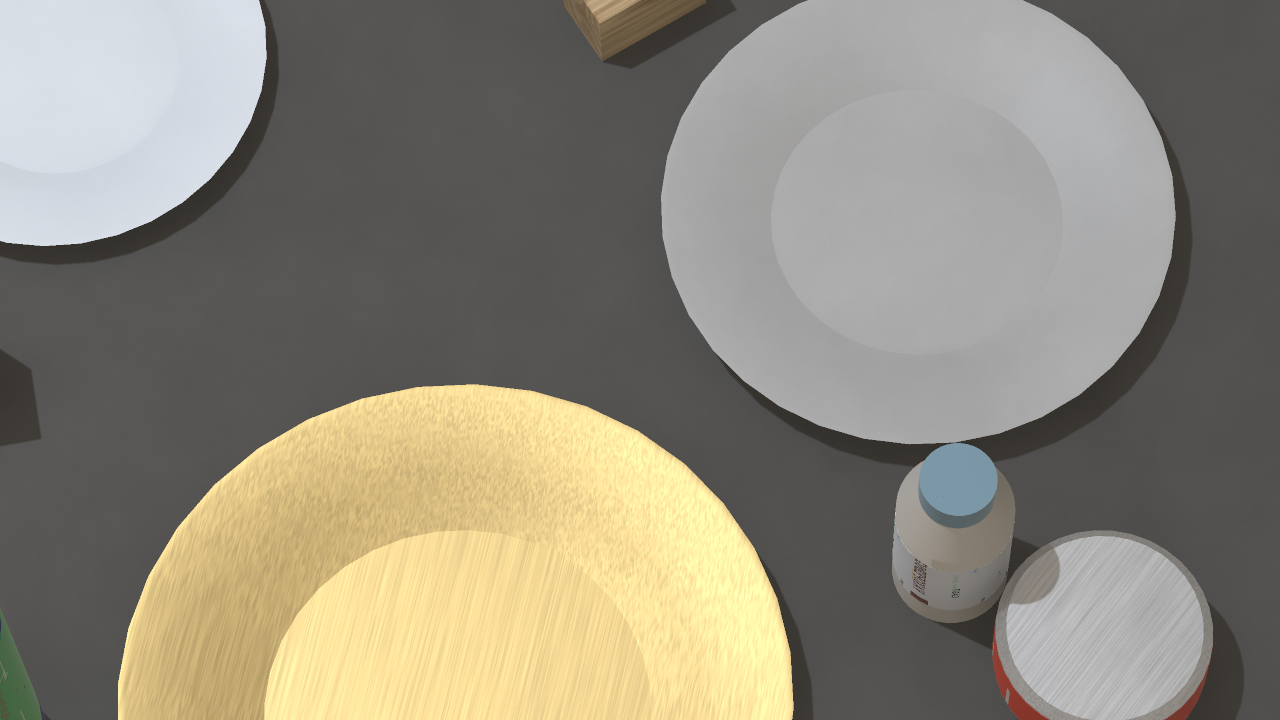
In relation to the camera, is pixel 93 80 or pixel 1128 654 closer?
pixel 1128 654

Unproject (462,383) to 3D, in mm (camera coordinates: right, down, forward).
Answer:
(-72, 10, 1989)

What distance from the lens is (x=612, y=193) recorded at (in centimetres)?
202.1

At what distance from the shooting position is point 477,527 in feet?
6.427

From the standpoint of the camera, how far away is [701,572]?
1.938 meters

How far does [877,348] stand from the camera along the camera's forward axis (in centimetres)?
198.6

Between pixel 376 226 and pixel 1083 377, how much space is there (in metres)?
0.299

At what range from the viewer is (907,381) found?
1974mm

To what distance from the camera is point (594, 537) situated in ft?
6.405

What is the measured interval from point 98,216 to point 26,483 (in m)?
0.117

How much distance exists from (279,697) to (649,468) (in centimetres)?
17.3

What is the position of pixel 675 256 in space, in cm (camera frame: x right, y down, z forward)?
(1.4, -4.2, 199.0)

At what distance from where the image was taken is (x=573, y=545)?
1.953m

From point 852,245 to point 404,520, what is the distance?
0.218 meters

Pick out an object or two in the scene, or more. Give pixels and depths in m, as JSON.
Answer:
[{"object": "bottle", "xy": [953, 534], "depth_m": 1.873}]

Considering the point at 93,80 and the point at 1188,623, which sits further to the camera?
the point at 93,80

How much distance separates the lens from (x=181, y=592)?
193.7cm
